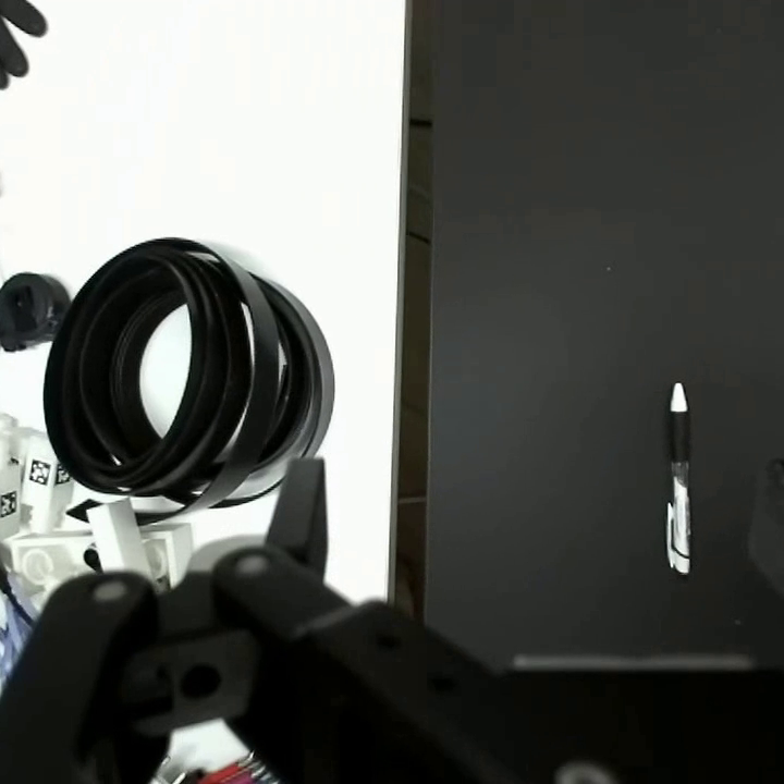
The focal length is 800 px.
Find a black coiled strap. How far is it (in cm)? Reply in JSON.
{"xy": [254, 412], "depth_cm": 59.2}
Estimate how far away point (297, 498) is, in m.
0.137
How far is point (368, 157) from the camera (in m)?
0.618
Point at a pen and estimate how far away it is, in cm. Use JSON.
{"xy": [680, 417], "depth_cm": 54.5}
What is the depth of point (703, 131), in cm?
53.1
